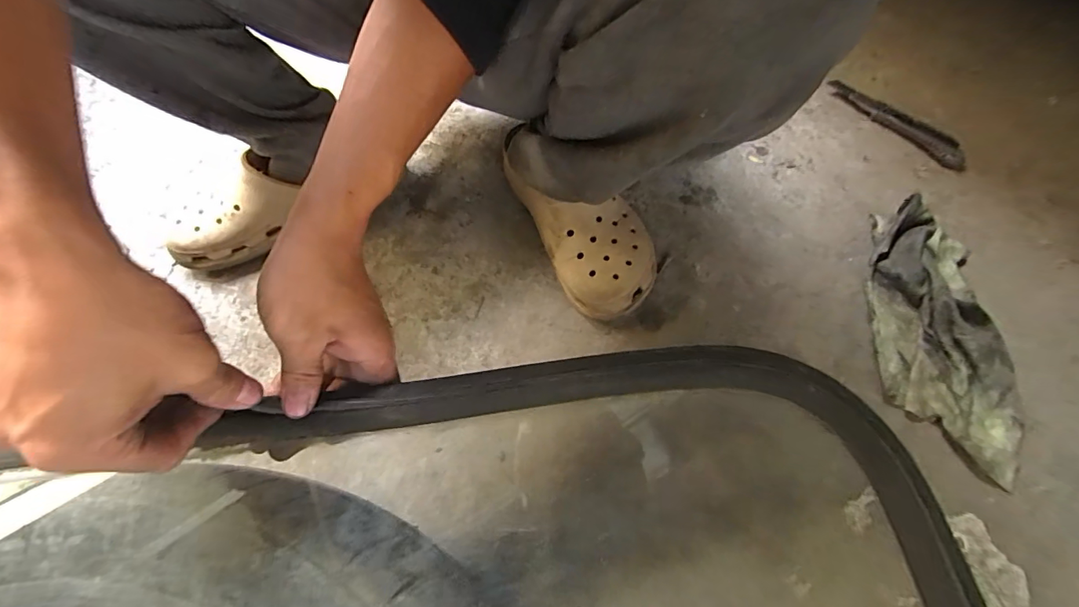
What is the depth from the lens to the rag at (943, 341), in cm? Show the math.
Opposite edges: (891, 215), (1005, 491)
Physical size across the line of sight ≈ 28.9 cm
Apparent size = √((1005 − 891)² + (491 − 215)²) = 299 px
Focal length ≈ 460 px
Distance = focal length × physical size ÷ apparent size = 460 × 28.9 ÷ 299 = 44.5 cm
